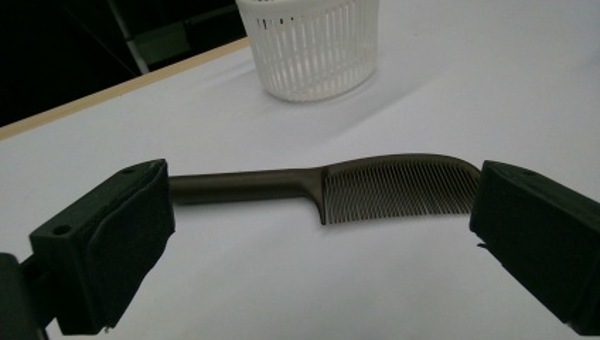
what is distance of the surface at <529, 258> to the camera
about 0.072 meters

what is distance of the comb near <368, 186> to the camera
about 0.198 meters

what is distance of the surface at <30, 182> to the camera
about 0.261 meters

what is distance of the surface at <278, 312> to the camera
about 0.152 meters

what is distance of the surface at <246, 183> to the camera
about 0.204 meters

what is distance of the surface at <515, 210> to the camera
about 0.076 meters

